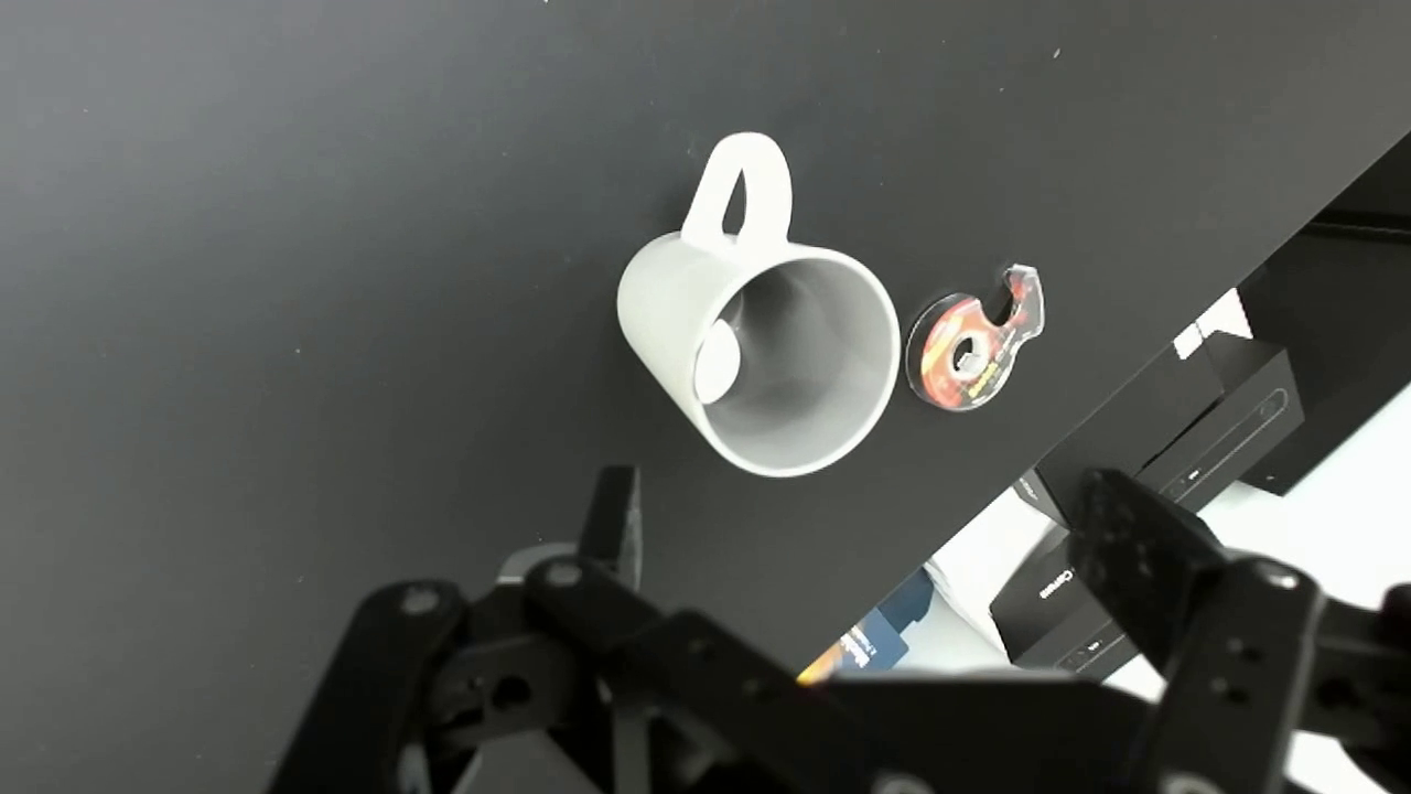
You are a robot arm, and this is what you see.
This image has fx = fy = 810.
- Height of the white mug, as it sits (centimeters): 12.9
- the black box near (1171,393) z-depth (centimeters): 74.3
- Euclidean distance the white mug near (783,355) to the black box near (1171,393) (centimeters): 53.5
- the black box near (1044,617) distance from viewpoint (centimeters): 80.4
